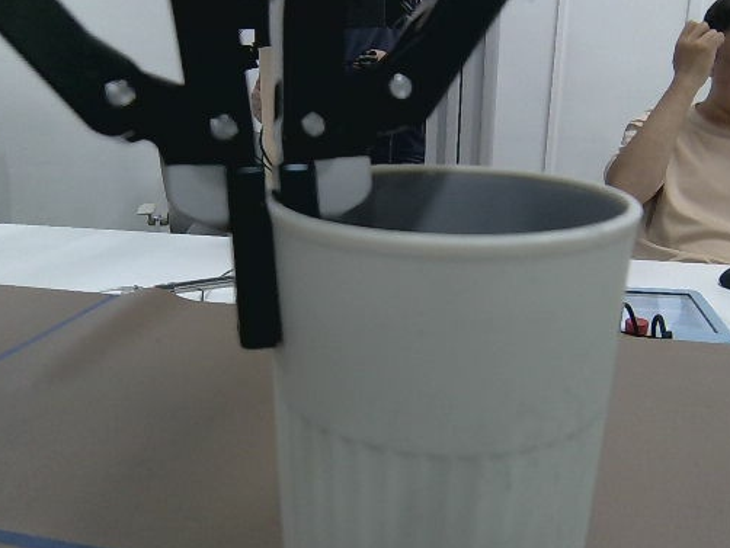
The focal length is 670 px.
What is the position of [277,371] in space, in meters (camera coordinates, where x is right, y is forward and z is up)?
(-0.020, 0.150, -0.022)

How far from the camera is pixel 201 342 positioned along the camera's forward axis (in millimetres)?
655

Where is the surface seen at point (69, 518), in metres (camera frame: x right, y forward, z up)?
(-0.174, 0.395, -0.144)

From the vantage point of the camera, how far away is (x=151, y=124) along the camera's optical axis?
0.437 feet

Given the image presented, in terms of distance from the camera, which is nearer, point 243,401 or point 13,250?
point 243,401

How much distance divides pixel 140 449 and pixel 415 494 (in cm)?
38.2

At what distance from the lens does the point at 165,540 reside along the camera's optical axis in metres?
0.38

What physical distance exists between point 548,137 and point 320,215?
96.11 inches

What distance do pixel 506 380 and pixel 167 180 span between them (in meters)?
0.08

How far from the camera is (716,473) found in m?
0.43

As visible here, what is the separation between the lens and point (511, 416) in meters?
0.13

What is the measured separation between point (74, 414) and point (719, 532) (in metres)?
0.45

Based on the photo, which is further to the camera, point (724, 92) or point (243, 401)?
point (724, 92)

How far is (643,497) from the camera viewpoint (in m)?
0.41

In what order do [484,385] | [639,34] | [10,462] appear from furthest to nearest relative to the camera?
[639,34]
[10,462]
[484,385]

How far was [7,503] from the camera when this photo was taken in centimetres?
41.0

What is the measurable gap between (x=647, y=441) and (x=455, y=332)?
16.40 inches

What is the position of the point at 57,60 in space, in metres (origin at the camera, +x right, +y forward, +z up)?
(-0.057, 0.126, 0.039)

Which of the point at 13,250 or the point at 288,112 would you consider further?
the point at 13,250

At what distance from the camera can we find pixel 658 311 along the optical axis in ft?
3.12

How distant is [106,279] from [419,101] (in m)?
1.14

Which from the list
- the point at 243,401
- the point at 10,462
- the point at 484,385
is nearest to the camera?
the point at 484,385

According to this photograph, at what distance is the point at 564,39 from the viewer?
2.34 meters
